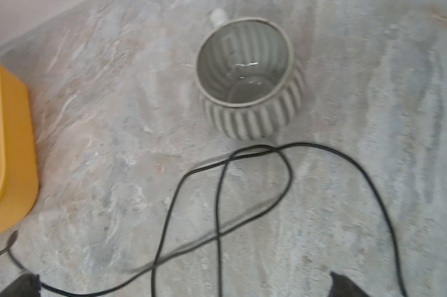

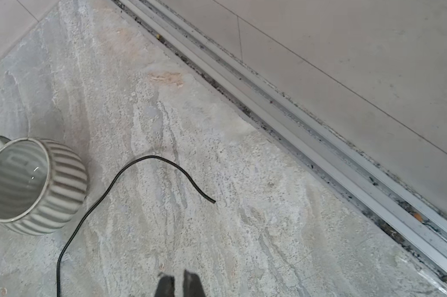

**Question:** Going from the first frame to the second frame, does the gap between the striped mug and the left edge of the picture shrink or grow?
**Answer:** shrink

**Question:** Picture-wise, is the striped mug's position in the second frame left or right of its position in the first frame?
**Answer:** left

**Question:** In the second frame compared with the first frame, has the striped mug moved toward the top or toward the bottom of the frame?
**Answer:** toward the bottom

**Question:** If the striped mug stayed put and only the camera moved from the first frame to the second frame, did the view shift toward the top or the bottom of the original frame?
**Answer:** the top

